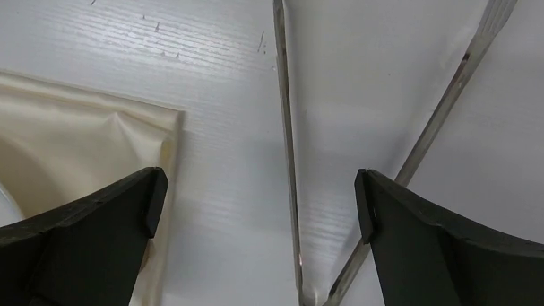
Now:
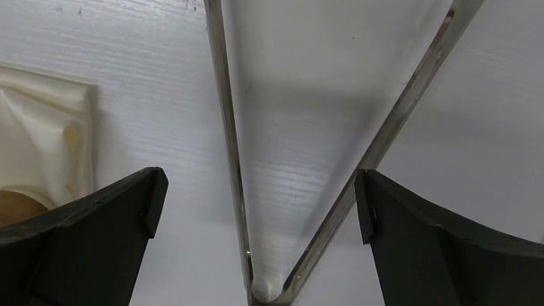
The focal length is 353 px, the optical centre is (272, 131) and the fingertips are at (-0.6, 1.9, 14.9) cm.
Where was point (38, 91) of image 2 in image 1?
[143, 114]
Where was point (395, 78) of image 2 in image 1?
[423, 111]
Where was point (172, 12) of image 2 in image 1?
[247, 55]
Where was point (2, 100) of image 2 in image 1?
[115, 120]
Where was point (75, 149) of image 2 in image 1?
[165, 161]
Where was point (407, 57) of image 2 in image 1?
[434, 90]
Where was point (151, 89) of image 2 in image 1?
[226, 114]
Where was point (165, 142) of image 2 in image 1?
[234, 158]
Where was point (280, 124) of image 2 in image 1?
[327, 157]
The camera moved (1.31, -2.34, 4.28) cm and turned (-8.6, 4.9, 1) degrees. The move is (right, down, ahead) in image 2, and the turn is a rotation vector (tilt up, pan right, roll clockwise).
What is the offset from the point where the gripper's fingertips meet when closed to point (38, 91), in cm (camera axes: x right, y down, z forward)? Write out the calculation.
In image 1: (143, 114)
Lens distortion: small
Corrected for the turn = (143, 114) rotated by (8.6, -4.9, -1) degrees = (104, 61)
Parallax in x = 104 - 38 = 66 px
Pixels from centre = 104 - 272 = -168 px
Depth = (focal length * move right - pixels from centre * move ahead) / parallax = (353 * 1.31 - (-168) * 4.28) / 66 = (462.43 - (-719.04)) / 66 = 1181.47 / 66 = 17.9 cm
Right of the camera ~ -12.0 cm
Down from the camera ~ -2.1 cm
From the fingertips = (right, down, depth) - fingertips = (-12.0, -2.1, 17.9) - (-0.6, 1.9, 14.9) = (-11.4, -4.0, 3.0) cm
Between the fingers? no
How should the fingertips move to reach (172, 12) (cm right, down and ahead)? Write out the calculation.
In image 1: (247, 55)
Lens distortion: small
Corrected for the turn = (247, 55) rotated by (8.6, -4.9, -1) degrees = (213, -3)
Parallax in x = 213 - 172 = 41 px
Pixels from centre = 213 - 272 = -59 px
Depth = (focal length * move right - pixels from centre * move ahead) / parallax = (353 * 1.31 - (-59) * 4.28) / 41 = (462.43 - (-252.52)) / 41 = 714.95 / 41 = 17.4 cm
Right of the camera = (x - centre x) * depth / focal length = (172 - 272) * 17.4 / 353 = -4.9 cm
Down from the camera = (y - centre y) * depth / focal length = (12 - 131) * 17.4 / 353 = -5.9 cm
From the fingertips = (right, down, depth) - fingertips = (-4.9, -5.9, 17.4) - (-0.6, 1.9, 14.9) = (-4.3, -7.8, 2.5) cm
Between the fingers? no
